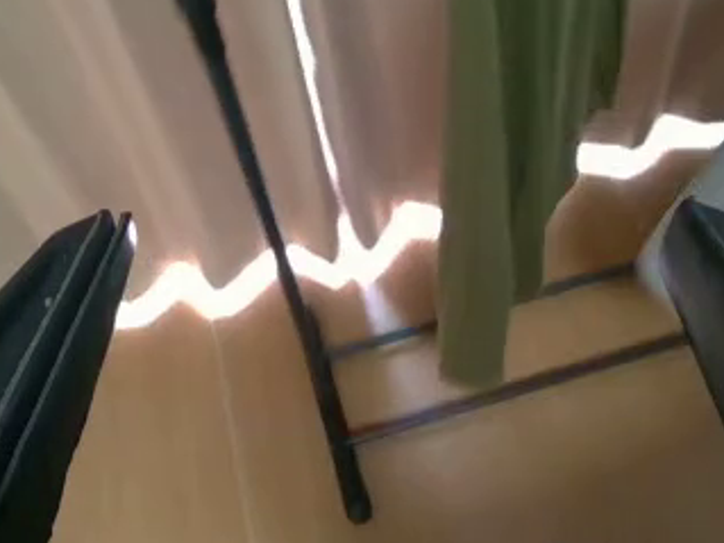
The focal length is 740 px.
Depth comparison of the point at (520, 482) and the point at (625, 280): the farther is the point at (625, 280).
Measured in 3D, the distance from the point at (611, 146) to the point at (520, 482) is 0.67 m.
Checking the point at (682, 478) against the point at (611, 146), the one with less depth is the point at (682, 478).
